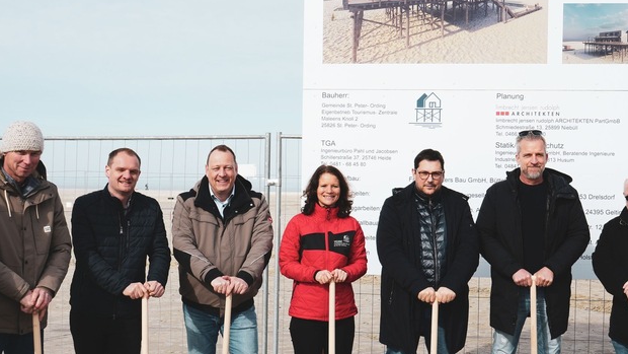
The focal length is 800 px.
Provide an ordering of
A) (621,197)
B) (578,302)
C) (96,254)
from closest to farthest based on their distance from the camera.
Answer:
(96,254), (621,197), (578,302)

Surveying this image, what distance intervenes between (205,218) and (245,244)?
281 mm

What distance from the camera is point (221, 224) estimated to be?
15.3 feet

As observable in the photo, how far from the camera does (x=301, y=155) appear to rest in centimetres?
640

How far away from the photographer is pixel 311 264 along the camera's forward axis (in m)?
4.67

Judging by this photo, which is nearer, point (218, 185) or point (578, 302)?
point (218, 185)

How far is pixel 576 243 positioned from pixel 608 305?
7.62 metres

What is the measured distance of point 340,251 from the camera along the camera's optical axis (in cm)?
471

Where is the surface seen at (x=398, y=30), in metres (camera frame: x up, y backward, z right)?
(1.15, -6.32, 0.67)

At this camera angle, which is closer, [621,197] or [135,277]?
[135,277]

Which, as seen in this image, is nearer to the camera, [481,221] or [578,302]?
[481,221]

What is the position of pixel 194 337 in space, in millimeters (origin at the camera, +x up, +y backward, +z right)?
(-927, -4598, -689)

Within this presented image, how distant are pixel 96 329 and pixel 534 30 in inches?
157

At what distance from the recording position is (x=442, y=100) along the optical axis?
6295mm

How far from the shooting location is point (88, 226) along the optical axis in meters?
4.37

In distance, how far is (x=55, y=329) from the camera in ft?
30.7

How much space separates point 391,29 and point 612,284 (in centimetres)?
267

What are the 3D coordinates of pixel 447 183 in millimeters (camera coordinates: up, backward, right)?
(-50, -6343, 1059)

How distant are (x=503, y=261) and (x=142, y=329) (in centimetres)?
217

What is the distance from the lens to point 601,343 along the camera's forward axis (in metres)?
8.70

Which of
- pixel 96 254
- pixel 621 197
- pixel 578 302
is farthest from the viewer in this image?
pixel 578 302

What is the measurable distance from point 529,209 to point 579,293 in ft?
30.1

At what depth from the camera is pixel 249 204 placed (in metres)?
4.71
